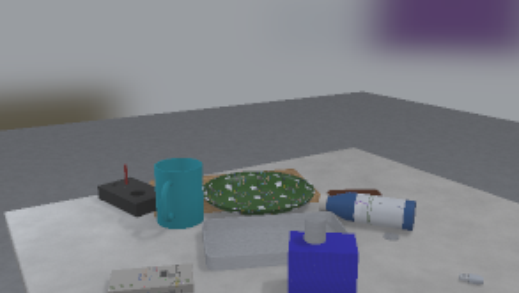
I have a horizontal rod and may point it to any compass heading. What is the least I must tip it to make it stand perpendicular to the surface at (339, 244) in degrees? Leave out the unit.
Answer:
89
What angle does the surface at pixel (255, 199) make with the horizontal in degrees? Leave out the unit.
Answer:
6
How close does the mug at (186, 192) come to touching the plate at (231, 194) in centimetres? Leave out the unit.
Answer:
1.0
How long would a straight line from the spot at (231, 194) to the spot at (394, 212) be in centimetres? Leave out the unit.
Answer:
31.9
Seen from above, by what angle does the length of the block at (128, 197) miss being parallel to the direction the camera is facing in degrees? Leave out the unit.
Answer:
47
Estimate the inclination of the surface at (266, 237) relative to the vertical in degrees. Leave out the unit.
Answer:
90
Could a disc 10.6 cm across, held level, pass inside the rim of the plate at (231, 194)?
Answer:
yes
